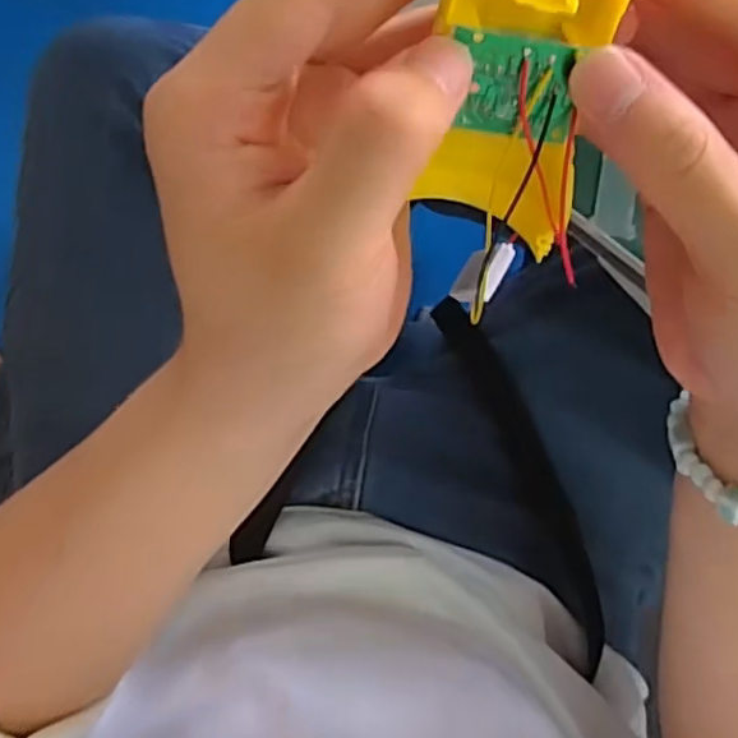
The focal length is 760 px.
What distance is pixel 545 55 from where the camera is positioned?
0.155m

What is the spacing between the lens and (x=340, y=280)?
15.3 cm

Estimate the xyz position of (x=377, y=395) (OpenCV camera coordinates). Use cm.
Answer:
(0.7, 1.0, 51.3)

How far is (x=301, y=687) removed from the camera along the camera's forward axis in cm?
35.4

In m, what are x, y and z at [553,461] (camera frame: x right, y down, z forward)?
(0.116, 0.050, 0.496)

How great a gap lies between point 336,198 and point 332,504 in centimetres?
32.2

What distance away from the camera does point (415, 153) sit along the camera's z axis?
0.142m

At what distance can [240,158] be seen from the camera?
15.3cm

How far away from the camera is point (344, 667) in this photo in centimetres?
36.7

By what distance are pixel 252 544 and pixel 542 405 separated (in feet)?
0.656

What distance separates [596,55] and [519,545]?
1.176 ft

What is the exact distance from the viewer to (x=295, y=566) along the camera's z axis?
42.3 centimetres

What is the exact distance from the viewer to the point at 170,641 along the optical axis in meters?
0.385

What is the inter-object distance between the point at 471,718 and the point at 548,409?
0.685 feet

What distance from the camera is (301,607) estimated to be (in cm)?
40.4

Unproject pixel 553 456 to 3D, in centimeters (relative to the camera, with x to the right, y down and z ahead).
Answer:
(11.7, 4.7, 49.6)
